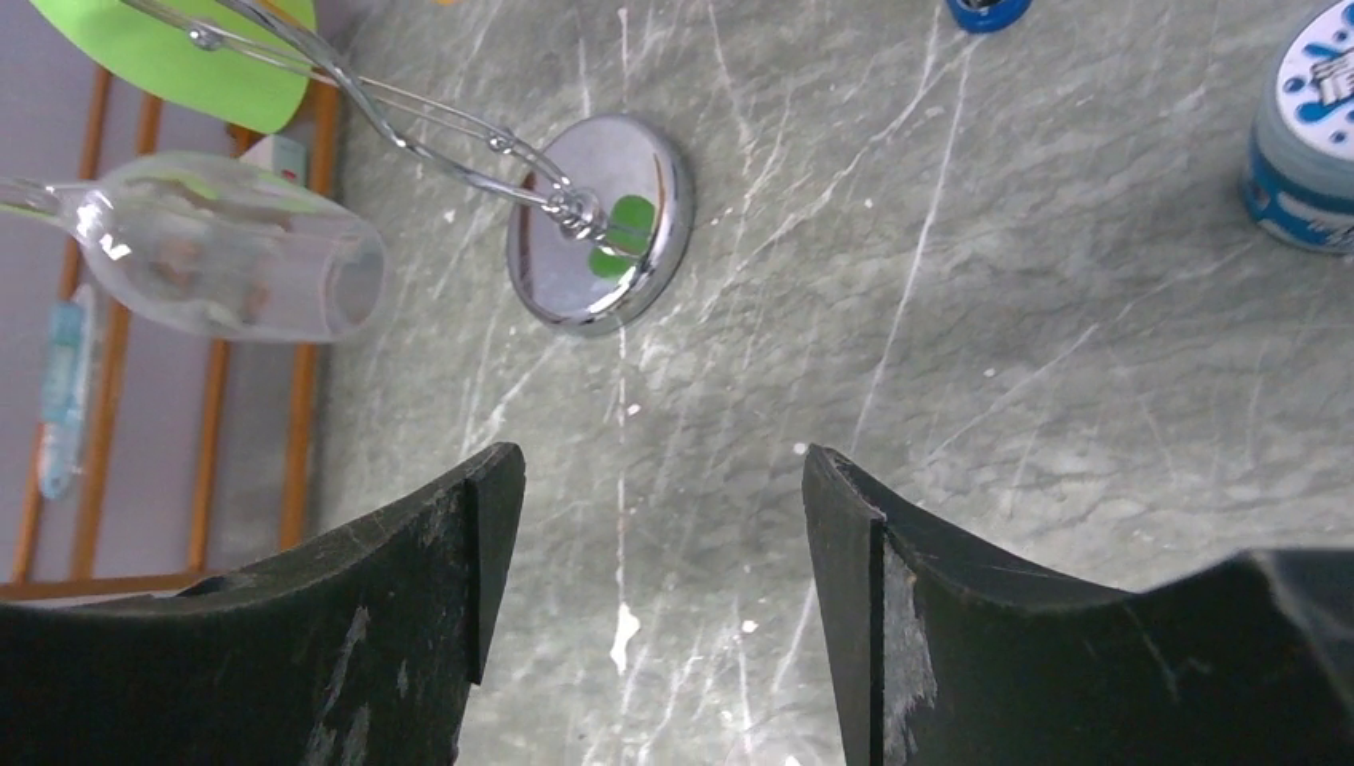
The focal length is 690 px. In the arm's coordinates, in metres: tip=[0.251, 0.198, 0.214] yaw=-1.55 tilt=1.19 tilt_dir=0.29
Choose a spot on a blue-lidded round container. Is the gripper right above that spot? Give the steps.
Blue-lidded round container: pixel (1308, 144)
Spot straight below the gripper: (930, 509)
Offset right in the image ≈ 0.139 m
Offset up in the image ≈ 0.099 m
Image right, in the arm's axes = (cos(yaw), sin(yaw)) = (cos(-1.55), sin(-1.55)) = (0.021, -1.000)
Image up, in the arm's axes = (-sin(yaw), cos(yaw)) = (1.000, 0.021)
Move = offset right × image right + offset up × image up = 0.139 × (0.021, -1.000) + 0.099 × (1.000, 0.021) = (0.102, -0.137) m
Goal = tip + move = (0.251, 0.198) + (0.102, -0.137) = (0.353, 0.061) m
Distance to move = √(0.102² + (-0.137)²) = 0.171 m
Lined up (within 0.02 m)? 0.171 ≥ 0.02, so no
